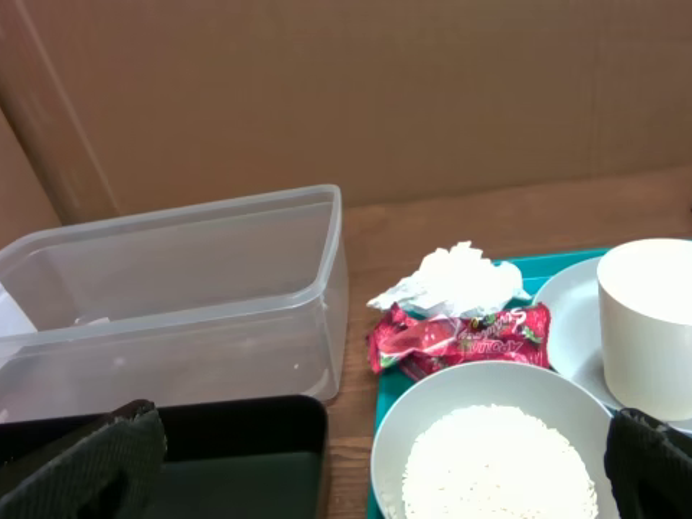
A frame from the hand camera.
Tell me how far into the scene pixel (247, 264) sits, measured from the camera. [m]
Depth: 0.461m.
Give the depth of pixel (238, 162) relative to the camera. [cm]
Approximately 64.5cm.
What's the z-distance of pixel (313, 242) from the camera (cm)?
About 44.4cm from the camera.
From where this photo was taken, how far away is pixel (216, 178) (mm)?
The depth is 664mm.
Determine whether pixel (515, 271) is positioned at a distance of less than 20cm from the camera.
No.
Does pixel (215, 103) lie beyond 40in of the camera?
No.
